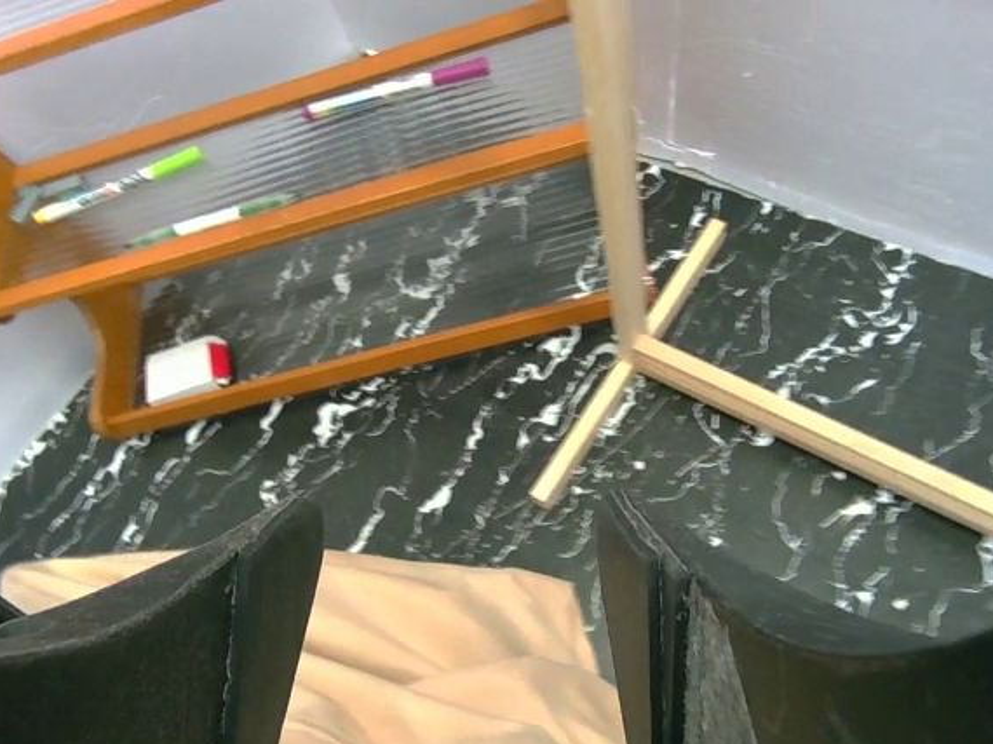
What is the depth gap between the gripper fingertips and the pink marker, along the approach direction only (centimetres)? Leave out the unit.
41.6
